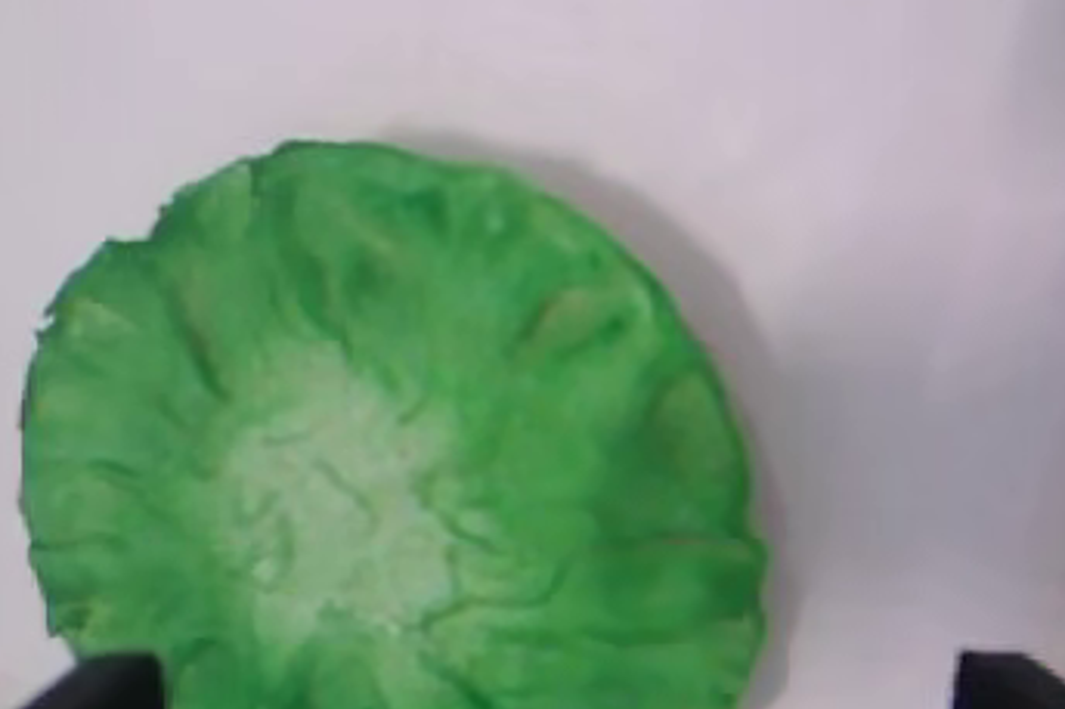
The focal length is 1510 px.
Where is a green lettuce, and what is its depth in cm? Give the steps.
Position in the image: (382, 450)
Opposite edges: (22, 506), (750, 531)
Span in pixels = sqrt((750 - 22)^2 + (531 - 506)^2) = 728 px
Real span: about 11.4 cm
Distance = focal length * real span / span in pixels = 1510 * 11.4 / 728 = 23.6 cm
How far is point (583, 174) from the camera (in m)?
0.232
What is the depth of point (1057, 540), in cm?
22.9
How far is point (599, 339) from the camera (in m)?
0.214
